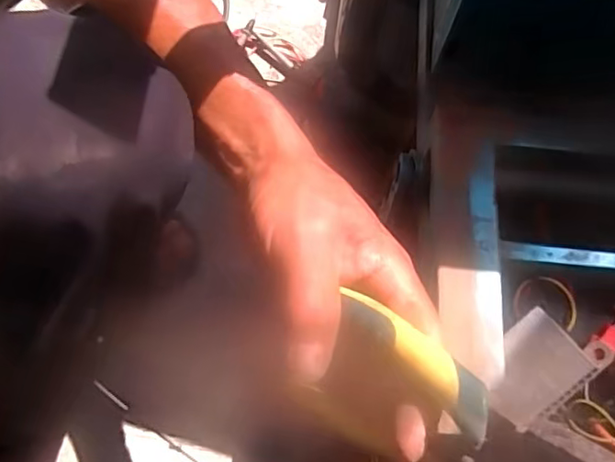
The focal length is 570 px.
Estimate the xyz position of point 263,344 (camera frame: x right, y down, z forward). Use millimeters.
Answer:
(-52, 128, 689)

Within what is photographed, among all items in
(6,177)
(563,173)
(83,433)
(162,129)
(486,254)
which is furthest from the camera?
(83,433)

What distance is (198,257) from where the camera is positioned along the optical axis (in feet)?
2.224

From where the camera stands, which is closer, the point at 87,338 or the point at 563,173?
the point at 563,173

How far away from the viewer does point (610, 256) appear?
0.416 m

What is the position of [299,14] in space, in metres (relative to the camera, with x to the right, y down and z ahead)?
(-0.012, -0.312, 0.783)

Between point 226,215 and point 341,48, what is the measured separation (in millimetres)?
297

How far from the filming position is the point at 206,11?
33.5cm

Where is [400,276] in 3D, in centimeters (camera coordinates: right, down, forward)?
(4.3, 1.9, 27.1)

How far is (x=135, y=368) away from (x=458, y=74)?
0.467 meters

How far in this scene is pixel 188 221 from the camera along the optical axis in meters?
0.671

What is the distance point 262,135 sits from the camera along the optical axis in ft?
0.993

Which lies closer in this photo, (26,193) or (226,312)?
(26,193)

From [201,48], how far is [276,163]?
0.093m

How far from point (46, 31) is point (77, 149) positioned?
0.057 m

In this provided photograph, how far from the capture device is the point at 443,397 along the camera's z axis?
229mm

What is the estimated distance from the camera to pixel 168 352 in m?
0.668

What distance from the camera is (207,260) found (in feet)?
2.228

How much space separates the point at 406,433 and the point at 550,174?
306 millimetres

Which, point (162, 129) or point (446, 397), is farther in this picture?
point (162, 129)

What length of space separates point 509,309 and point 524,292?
0.017 metres

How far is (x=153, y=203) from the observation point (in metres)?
0.257

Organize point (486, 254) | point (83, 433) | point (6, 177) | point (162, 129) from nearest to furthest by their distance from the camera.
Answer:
point (6, 177)
point (162, 129)
point (486, 254)
point (83, 433)
